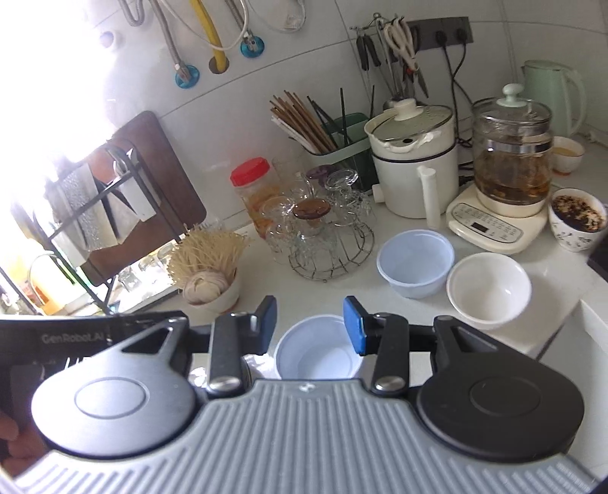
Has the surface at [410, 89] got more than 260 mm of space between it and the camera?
Yes.
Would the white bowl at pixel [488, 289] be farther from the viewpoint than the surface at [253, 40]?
No.
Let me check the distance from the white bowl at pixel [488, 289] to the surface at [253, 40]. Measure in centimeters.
64.7 cm.
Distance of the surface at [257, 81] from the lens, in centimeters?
56.3 cm.
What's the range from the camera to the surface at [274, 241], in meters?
0.491 m.
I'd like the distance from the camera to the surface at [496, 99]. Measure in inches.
13.9 in.
